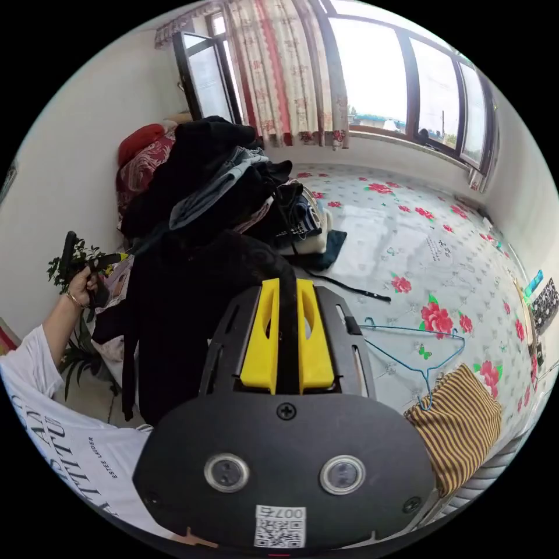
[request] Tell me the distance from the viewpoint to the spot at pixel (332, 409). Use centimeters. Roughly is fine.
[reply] 4
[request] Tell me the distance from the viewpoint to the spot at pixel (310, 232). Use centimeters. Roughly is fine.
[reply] 53
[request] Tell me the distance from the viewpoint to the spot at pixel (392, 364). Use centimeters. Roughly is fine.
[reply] 36
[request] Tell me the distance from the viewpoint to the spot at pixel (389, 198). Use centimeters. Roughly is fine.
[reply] 87
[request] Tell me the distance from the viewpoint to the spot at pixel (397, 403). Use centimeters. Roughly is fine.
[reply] 29
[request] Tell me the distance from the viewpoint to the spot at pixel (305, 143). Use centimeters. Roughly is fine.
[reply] 114
